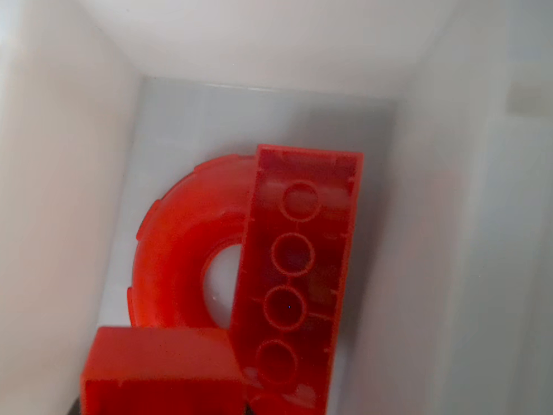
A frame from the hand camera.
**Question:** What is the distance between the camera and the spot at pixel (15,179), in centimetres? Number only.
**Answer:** 8.6

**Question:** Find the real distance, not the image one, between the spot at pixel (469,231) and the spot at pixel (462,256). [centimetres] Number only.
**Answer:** 0.4

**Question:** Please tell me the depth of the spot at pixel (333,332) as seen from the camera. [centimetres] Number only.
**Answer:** 12.2

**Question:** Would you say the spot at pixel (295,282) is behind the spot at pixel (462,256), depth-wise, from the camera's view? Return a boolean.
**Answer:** true

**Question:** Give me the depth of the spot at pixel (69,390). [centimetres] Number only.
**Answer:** 13.0

